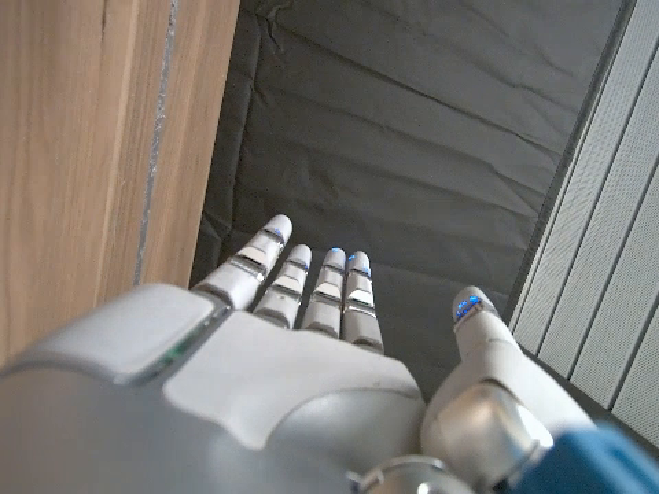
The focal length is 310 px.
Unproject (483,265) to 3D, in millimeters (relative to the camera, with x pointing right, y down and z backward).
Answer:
(414, 46, -770)

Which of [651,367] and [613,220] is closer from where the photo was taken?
[651,367]

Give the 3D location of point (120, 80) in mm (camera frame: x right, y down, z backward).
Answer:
(-194, -145, -324)

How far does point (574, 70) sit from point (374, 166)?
0.540 meters

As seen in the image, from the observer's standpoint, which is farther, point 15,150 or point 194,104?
point 194,104

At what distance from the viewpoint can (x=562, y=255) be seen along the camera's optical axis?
1.458 metres

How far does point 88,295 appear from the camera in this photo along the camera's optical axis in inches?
13.92

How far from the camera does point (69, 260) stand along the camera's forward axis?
31.3cm

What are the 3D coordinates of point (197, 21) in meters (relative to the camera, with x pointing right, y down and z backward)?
(-0.176, -0.285, -0.458)

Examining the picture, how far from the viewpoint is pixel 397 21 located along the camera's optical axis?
64.7 cm

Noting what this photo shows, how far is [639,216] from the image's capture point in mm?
1129

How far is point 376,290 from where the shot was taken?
760 mm

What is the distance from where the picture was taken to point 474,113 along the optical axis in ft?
2.273

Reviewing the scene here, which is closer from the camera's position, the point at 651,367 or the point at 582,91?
the point at 582,91

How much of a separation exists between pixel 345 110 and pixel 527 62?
1.463 feet

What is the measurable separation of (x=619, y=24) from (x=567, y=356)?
1230 millimetres

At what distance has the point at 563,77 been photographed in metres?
0.690

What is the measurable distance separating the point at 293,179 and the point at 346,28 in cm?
30.4

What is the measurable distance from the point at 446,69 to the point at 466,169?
0.688 feet

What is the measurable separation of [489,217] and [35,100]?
79.2 cm

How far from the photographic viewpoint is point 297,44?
0.644 m

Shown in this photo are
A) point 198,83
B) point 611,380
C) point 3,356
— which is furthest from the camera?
point 611,380

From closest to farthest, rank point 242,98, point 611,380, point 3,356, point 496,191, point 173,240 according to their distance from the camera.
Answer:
point 3,356 < point 173,240 < point 242,98 < point 496,191 < point 611,380
